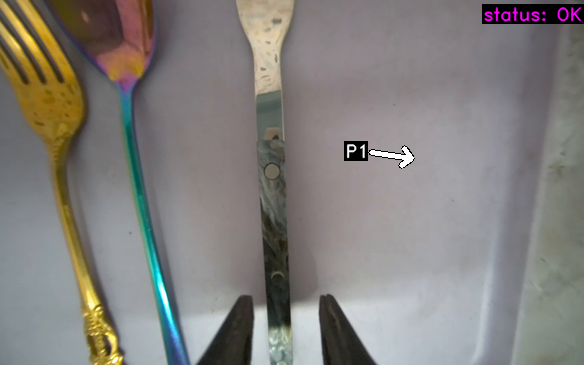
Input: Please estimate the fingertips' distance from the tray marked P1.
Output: Approximately 85 millimetres.
